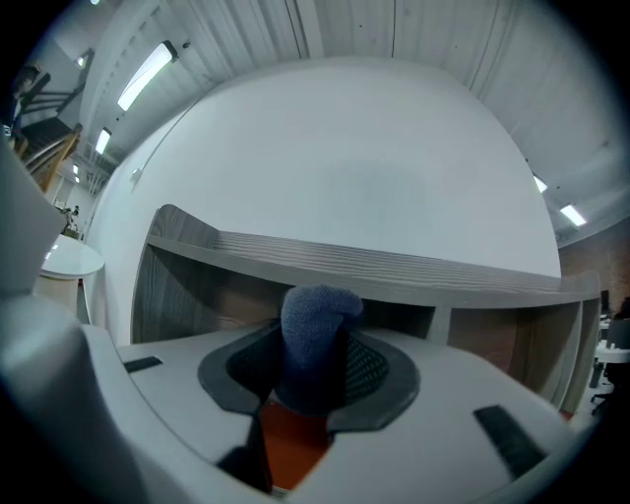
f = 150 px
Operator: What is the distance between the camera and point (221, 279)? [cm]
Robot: 25.0
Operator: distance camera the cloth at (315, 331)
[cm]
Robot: 8.4
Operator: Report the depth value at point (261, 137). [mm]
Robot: 359
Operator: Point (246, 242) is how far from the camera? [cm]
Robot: 24.7
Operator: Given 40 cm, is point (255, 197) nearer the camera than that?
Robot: yes
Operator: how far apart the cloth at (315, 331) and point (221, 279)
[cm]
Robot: 23.9
